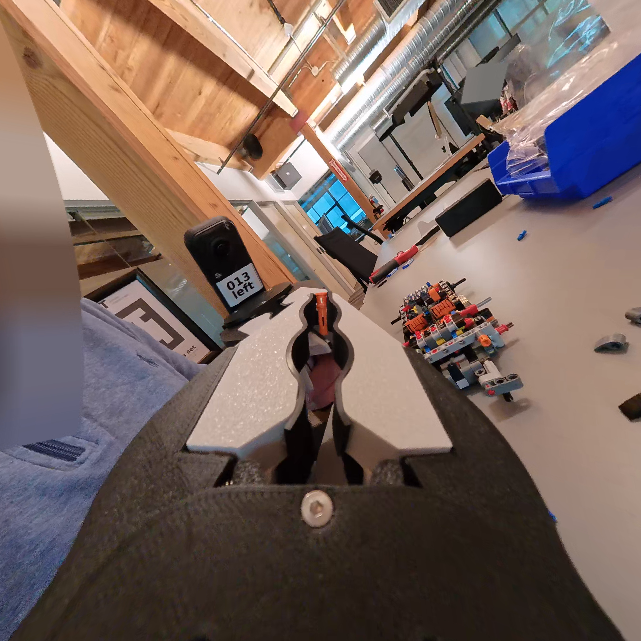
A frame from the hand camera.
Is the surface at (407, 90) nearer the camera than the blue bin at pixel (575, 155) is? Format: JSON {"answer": false}
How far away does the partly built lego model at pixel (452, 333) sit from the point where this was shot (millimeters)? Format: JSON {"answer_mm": 256}
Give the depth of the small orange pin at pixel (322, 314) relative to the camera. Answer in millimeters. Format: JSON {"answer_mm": 135}
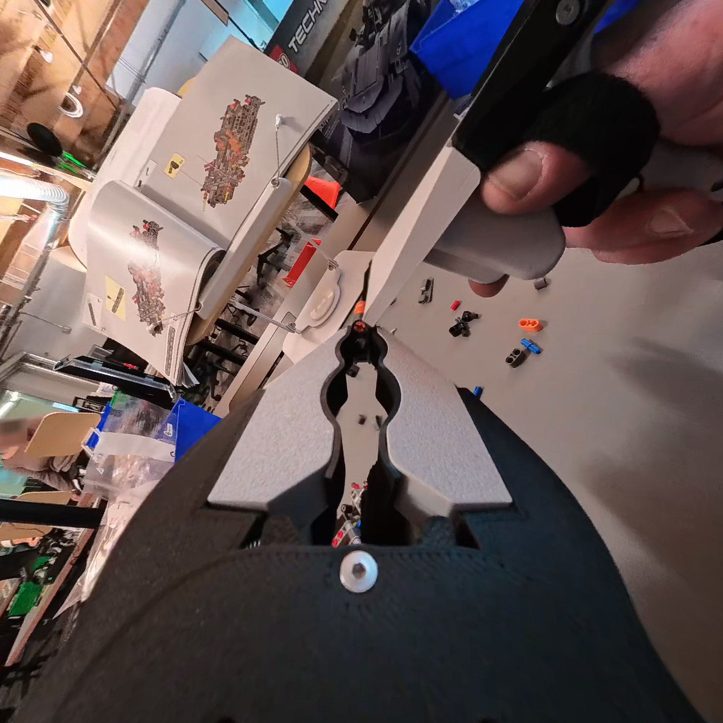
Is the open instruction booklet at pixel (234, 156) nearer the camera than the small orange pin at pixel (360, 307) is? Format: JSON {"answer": false}
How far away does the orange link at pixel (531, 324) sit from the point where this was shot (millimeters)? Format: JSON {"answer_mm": 239}
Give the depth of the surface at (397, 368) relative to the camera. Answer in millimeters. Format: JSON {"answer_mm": 104}
